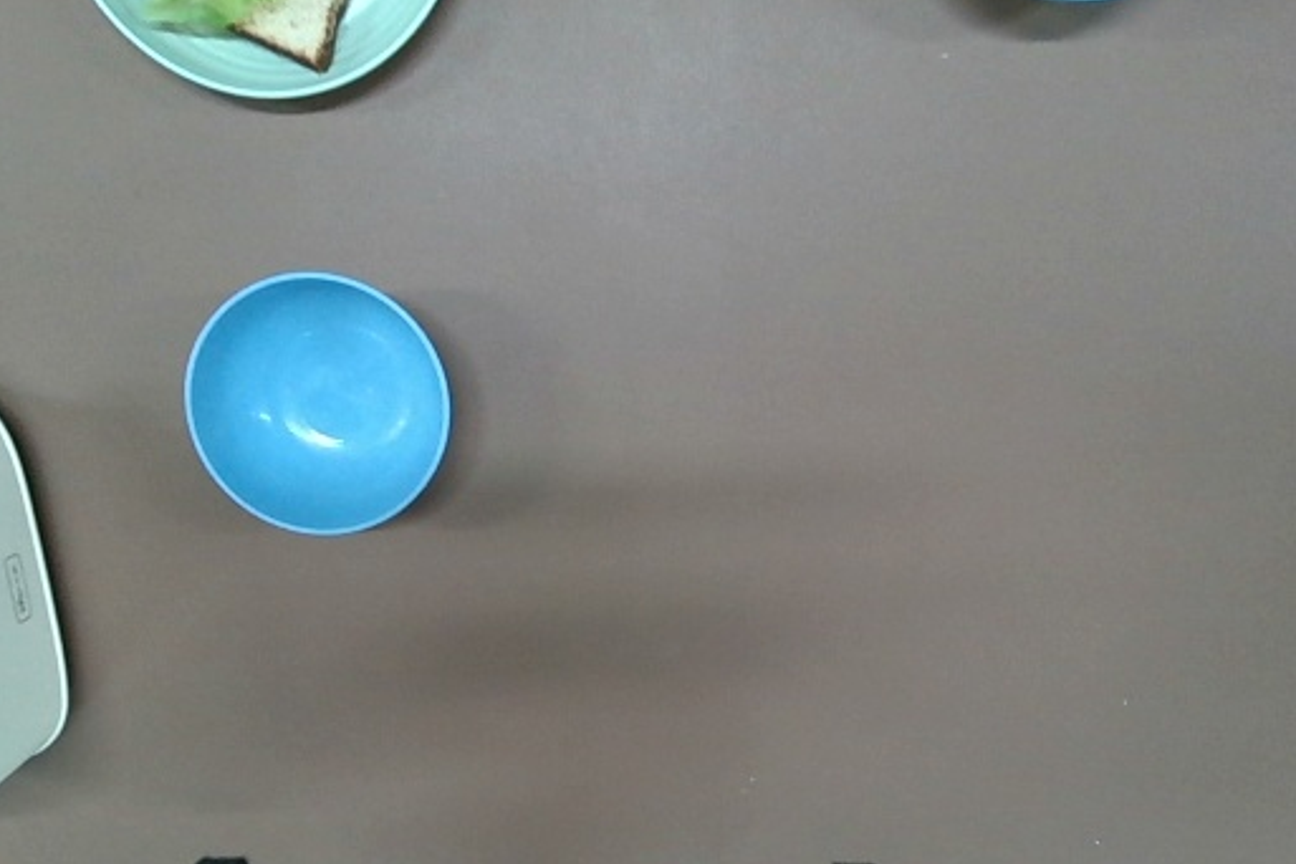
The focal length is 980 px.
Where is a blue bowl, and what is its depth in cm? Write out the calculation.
Location: (314, 387)
Opposite edges: (185, 404), (448, 404)
Size in pixels = 448 - 185 = 263 px
True size ≈ 13.3 cm
Depth = focal length × true size / size in pixels = 980 × 13.3 / 263 = 49.6 cm
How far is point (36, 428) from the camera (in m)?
0.552
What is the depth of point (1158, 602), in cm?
59.1
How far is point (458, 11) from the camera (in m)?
0.501
